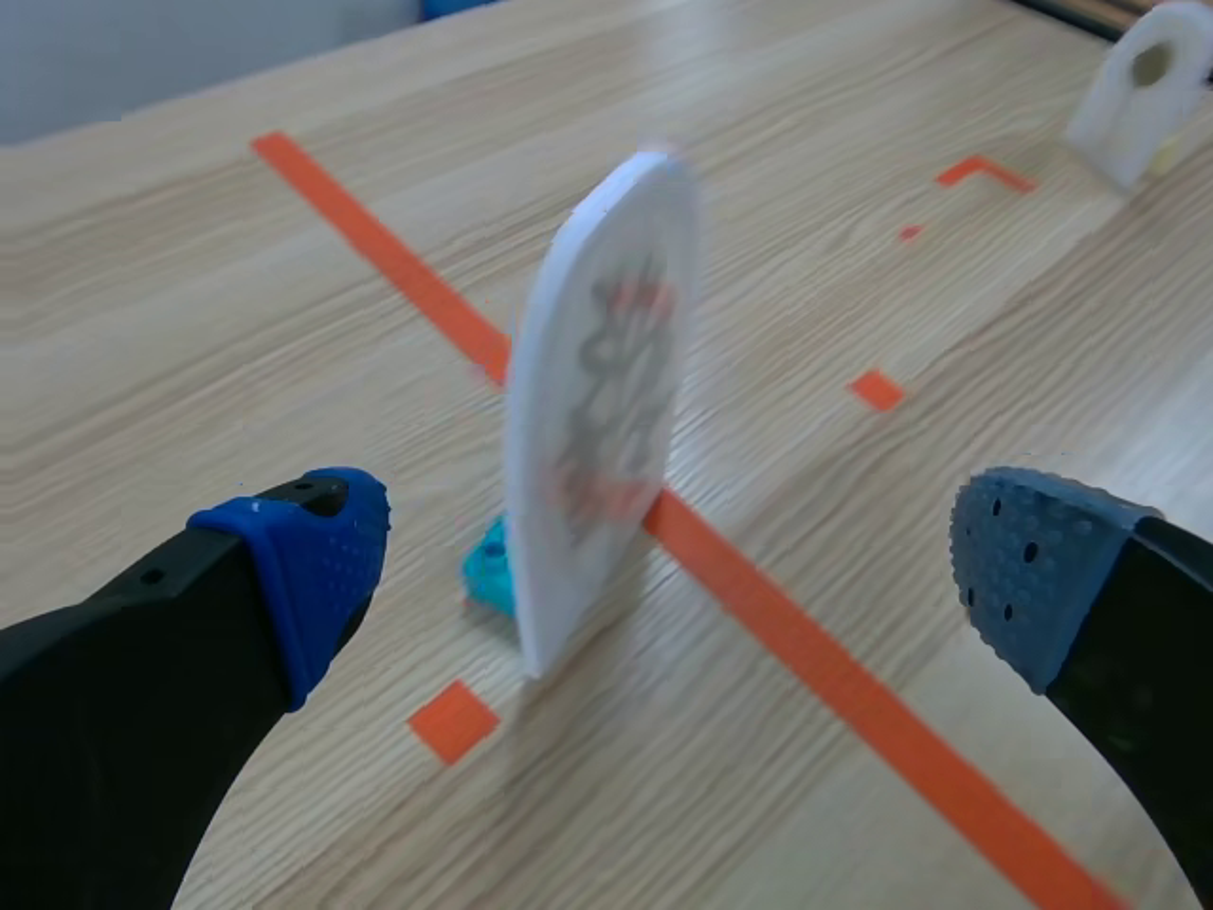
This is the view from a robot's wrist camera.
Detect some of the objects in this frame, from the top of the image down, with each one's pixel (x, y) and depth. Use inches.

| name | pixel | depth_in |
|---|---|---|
| white tag with hole | [1151, 82] | 15.9 |
| orange tape | [973, 165] | 16.9 |
| orange tape | [874, 387] | 12.5 |
| teal plastic object | [488, 575] | 9.6 |
| orange tape | [455, 721] | 8.9 |
| orange tape | [963, 795] | 8.7 |

